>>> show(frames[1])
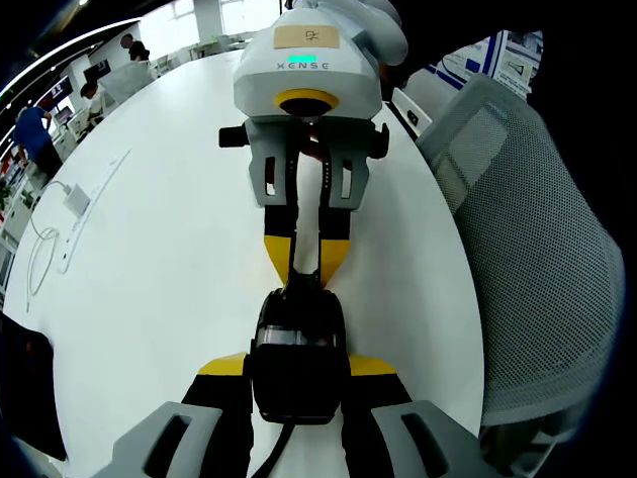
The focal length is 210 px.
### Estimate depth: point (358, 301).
0.18 m

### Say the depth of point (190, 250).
0.19 m

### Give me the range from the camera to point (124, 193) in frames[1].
0.24 m

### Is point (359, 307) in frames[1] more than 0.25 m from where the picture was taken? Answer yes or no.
no

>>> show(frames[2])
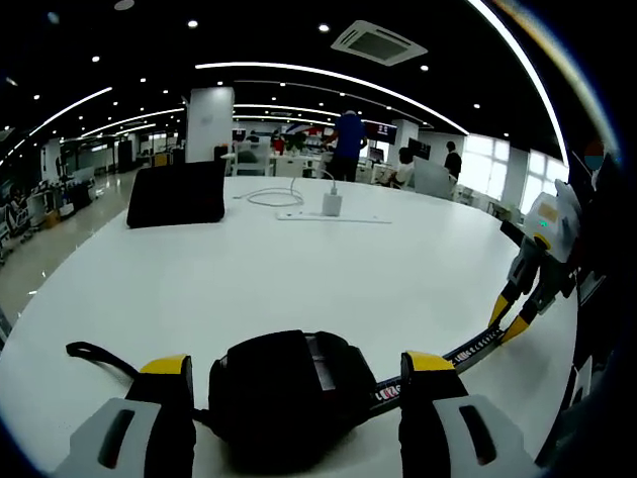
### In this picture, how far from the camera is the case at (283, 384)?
0.06 m

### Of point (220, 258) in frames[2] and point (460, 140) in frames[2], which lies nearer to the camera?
point (220, 258) in frames[2]

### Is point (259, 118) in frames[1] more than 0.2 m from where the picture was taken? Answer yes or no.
no

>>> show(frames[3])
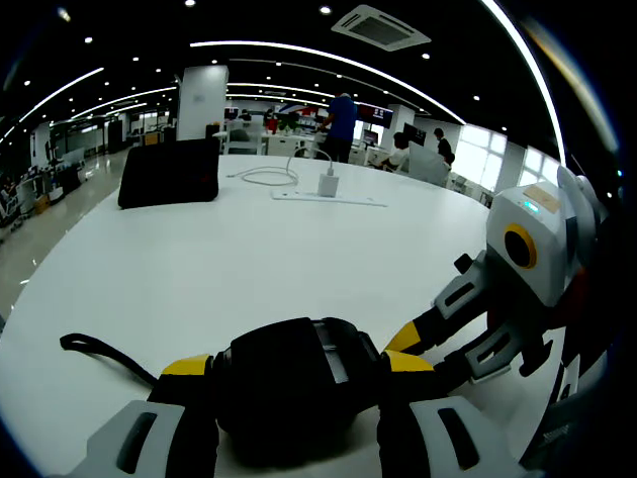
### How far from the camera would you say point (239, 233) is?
0.30 m

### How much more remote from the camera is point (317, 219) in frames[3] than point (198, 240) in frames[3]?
0.12 m

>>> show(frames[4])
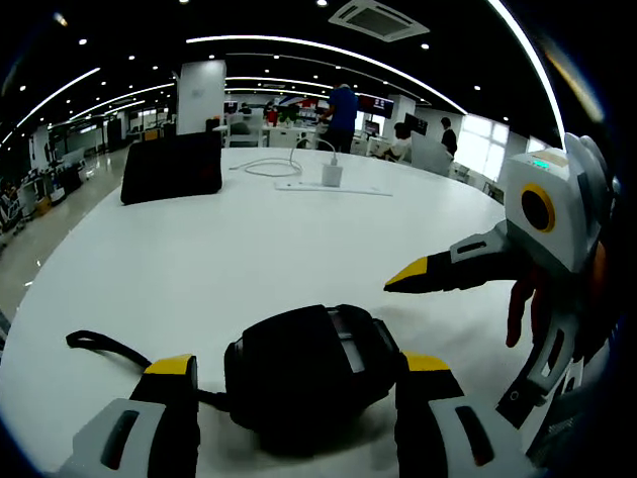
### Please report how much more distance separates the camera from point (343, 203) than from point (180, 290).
0.24 m

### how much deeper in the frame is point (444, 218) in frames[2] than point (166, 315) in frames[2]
0.55 m

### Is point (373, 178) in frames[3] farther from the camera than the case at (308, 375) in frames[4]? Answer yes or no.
yes

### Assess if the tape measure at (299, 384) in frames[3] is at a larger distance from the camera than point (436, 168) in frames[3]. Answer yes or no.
no

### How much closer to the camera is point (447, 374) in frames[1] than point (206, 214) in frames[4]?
0.17 m

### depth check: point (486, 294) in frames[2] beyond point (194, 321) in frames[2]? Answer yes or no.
yes

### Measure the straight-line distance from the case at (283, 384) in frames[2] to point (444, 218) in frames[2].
0.84 m

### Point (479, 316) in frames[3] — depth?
0.22 m

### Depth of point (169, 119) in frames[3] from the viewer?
3.94 m

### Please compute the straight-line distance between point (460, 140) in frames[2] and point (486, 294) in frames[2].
6.93 m

